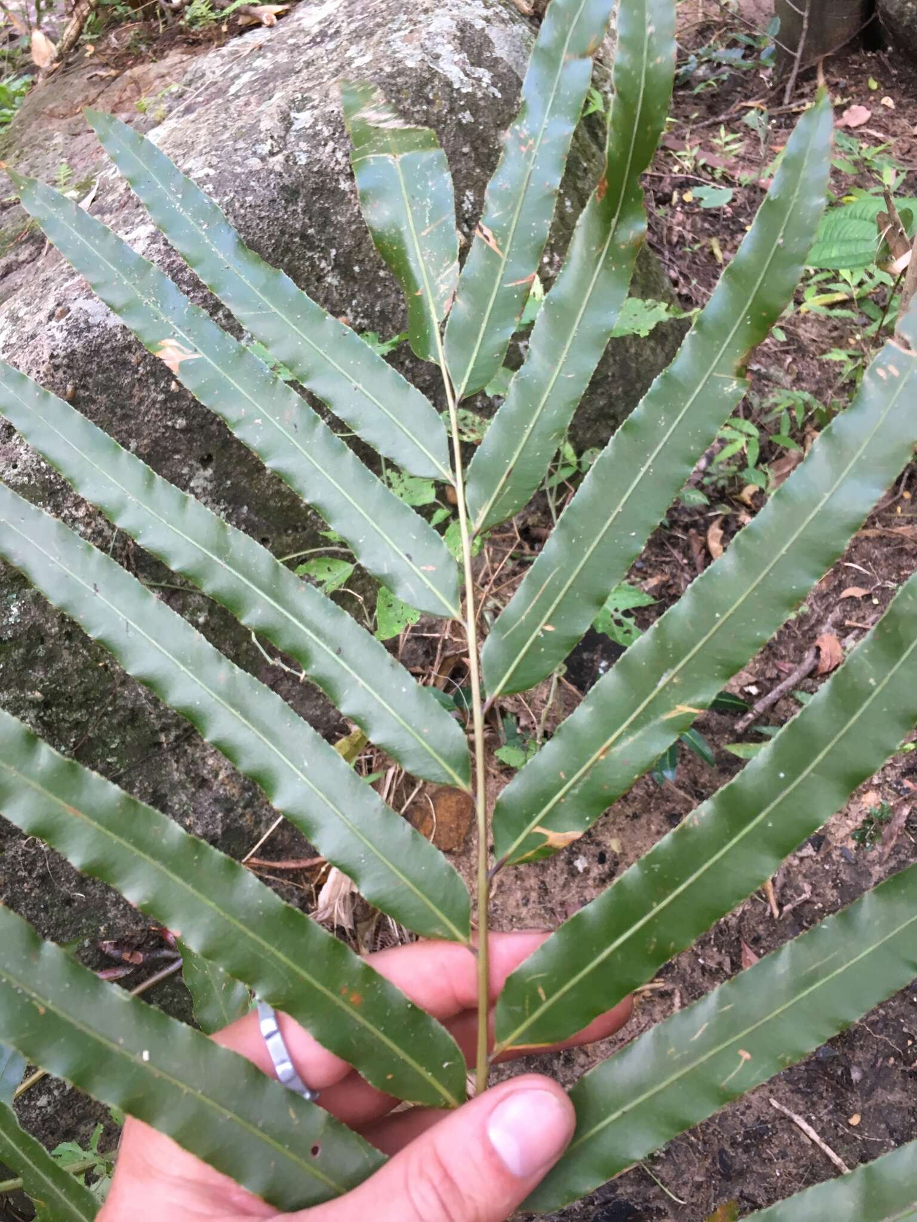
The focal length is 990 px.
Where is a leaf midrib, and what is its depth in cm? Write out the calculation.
Location: (654, 451)
Opposite edges: (493, 696), (811, 143)
Apparent size = √((811 − 493)² + (696 − 143)²) = 638 px
Actual size ≈ 11.2 cm
Depth = focal length × actual size / apparent size = 990 × 11.2 / 638 = 17.4 cm
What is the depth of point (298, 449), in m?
0.203
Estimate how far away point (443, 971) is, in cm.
23.7
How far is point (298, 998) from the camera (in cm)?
17.0
